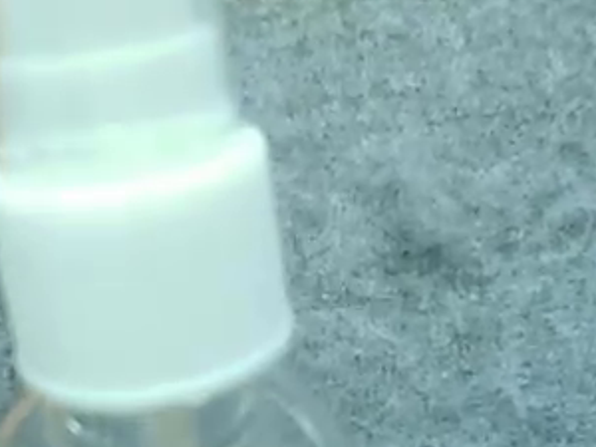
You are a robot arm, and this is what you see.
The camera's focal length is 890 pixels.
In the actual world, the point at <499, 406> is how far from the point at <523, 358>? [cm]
1.2 cm
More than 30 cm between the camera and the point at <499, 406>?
no
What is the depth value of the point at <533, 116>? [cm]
21.7 cm
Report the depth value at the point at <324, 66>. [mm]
217 mm
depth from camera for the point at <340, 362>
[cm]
19.0 cm
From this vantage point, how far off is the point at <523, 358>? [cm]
19.4 cm
